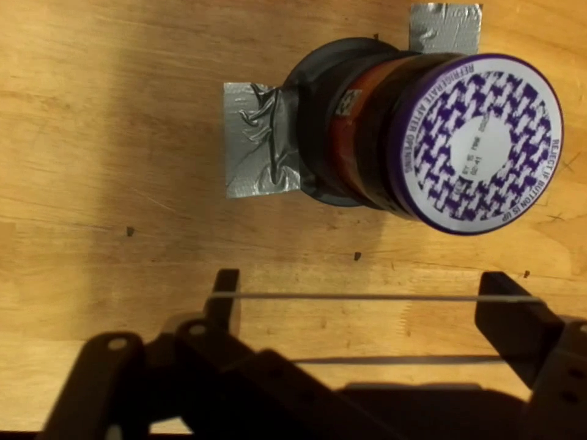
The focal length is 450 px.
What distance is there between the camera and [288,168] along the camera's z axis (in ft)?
0.93

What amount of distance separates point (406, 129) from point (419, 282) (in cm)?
19.6

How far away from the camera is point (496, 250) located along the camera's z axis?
33.3cm

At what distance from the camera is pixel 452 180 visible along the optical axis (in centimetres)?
16.2

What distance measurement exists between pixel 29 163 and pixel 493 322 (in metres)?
0.25

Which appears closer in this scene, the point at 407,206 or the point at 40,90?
the point at 407,206

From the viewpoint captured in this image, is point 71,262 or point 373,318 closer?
point 71,262

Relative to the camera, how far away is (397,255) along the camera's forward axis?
12.47 inches

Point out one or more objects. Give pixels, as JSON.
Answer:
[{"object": "thin pale rubber band", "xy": [360, 297]}]

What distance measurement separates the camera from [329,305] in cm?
31.5

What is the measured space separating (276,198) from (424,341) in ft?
0.52

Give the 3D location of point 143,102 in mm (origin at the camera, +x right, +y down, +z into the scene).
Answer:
(-87, -68, 256)

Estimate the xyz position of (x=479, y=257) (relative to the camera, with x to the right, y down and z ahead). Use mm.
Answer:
(135, 27, 332)

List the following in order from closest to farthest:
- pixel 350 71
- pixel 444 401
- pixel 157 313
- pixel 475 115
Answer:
pixel 444 401 < pixel 475 115 < pixel 350 71 < pixel 157 313

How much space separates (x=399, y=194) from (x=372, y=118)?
0.113 ft

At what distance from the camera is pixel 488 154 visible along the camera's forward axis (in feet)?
0.54

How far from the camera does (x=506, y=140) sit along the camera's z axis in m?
0.16

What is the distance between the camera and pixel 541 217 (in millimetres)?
334
